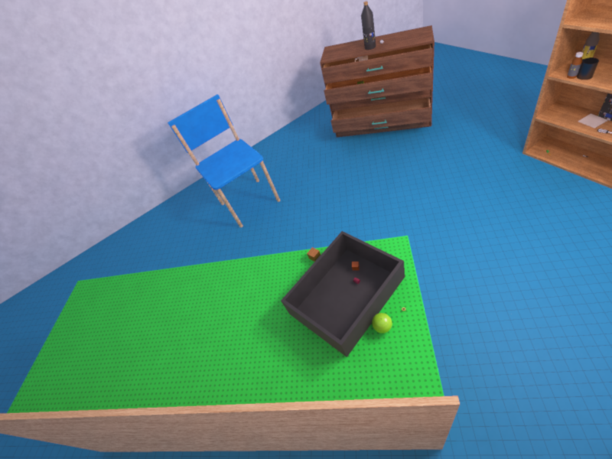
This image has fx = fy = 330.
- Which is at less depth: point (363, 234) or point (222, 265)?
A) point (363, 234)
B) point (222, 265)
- B) point (222, 265)
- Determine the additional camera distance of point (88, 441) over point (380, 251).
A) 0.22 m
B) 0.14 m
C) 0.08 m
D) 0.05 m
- A) 0.22 m
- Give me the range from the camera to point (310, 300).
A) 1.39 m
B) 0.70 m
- A) 1.39 m
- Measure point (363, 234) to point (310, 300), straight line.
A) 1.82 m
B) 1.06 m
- B) 1.06 m
